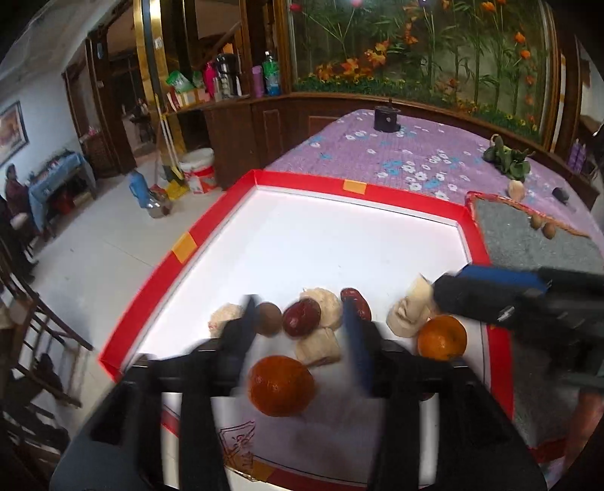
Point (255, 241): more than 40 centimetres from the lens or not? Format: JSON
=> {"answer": false}
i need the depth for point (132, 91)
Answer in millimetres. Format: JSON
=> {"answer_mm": 2841}
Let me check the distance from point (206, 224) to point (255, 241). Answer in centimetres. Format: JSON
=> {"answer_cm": 5.1}
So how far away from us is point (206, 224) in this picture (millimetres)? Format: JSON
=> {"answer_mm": 210}
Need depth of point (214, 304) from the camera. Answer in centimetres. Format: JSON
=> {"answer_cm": 16.7}
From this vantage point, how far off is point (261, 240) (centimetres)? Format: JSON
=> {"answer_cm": 21.7}
